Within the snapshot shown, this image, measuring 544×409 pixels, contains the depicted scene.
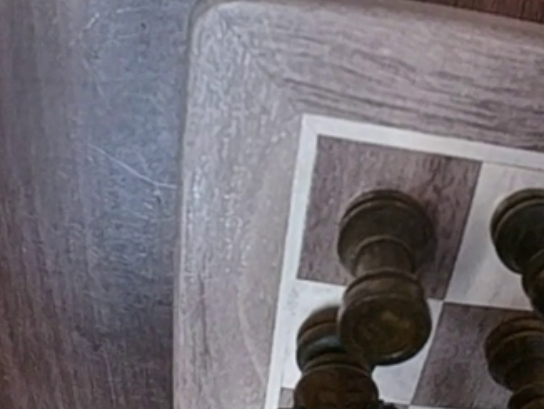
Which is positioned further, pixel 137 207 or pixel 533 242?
pixel 137 207

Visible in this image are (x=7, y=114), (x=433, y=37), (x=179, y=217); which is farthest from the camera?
(x=7, y=114)

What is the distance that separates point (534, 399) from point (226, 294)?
6.4cm

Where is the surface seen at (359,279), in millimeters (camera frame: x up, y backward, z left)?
(-11, -81, -13)

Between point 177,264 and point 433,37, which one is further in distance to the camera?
point 177,264

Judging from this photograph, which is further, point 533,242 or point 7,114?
point 7,114

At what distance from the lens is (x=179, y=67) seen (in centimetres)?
12.2

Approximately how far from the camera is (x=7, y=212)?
14.8 centimetres

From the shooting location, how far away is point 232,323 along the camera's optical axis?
0.120 metres

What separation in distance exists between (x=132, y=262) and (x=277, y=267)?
0.052 meters

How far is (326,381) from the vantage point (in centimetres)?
9.3

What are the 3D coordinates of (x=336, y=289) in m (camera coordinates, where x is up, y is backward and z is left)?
(-0.017, -0.112, -0.013)

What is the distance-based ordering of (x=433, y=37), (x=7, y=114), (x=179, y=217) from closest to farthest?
(x=433, y=37)
(x=179, y=217)
(x=7, y=114)

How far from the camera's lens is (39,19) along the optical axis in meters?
0.123

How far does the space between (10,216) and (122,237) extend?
3.5cm

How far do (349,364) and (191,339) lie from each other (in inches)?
1.63

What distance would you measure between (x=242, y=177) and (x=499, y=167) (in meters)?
0.047

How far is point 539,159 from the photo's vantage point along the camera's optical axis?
0.306ft

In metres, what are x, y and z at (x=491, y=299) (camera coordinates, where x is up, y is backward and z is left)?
(-0.020, -0.108, -0.044)

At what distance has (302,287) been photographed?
0.370ft

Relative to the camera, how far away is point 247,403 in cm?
13.0

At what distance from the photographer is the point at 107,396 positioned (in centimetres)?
17.4

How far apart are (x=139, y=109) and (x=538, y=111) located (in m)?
0.086
